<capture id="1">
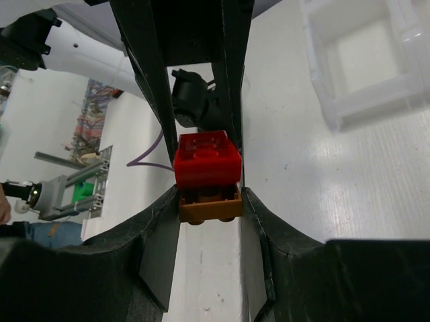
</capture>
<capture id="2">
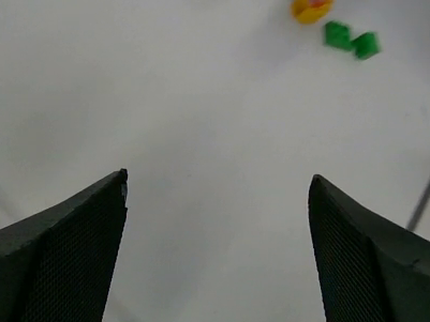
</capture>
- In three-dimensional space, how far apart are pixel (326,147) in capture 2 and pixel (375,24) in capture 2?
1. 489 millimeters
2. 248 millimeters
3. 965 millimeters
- 2.
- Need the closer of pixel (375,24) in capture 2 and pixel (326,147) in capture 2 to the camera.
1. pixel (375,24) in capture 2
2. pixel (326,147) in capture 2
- 2.
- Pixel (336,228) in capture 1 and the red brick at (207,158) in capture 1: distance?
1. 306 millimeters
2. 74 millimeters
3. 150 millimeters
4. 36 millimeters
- 1.
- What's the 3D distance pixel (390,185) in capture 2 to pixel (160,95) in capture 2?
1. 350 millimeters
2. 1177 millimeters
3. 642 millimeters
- 1.
